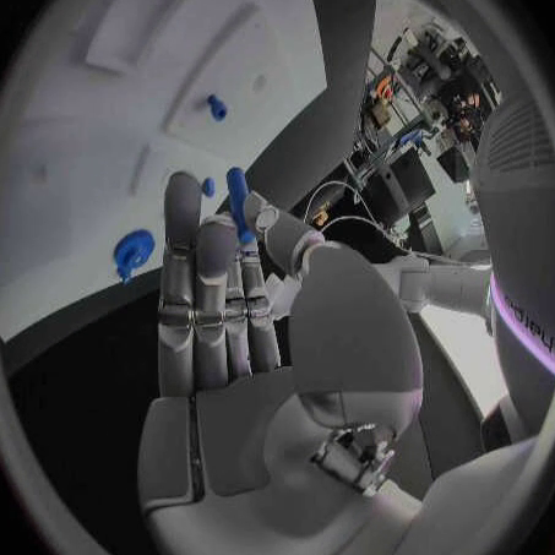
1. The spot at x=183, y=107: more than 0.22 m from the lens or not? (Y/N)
N
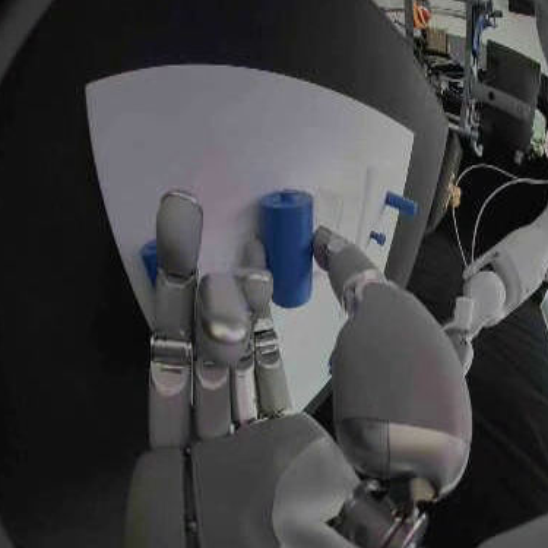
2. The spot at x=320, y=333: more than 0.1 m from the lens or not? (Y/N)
Y
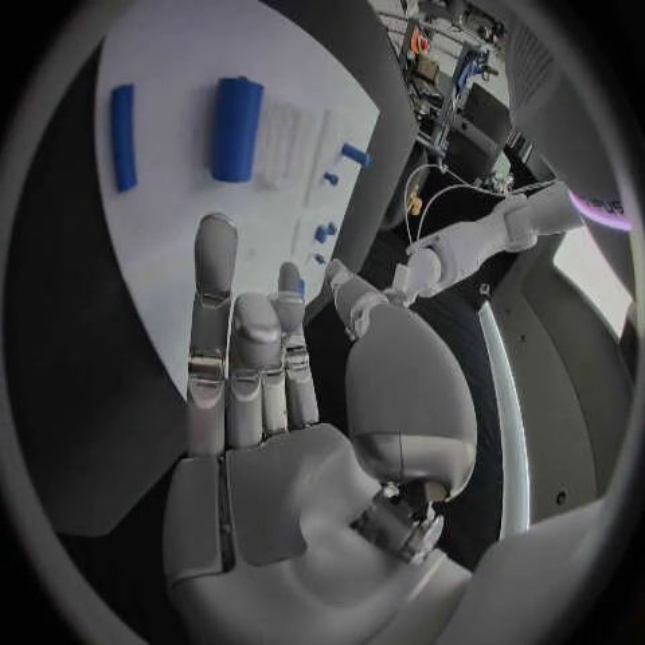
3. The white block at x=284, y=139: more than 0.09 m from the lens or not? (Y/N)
Y
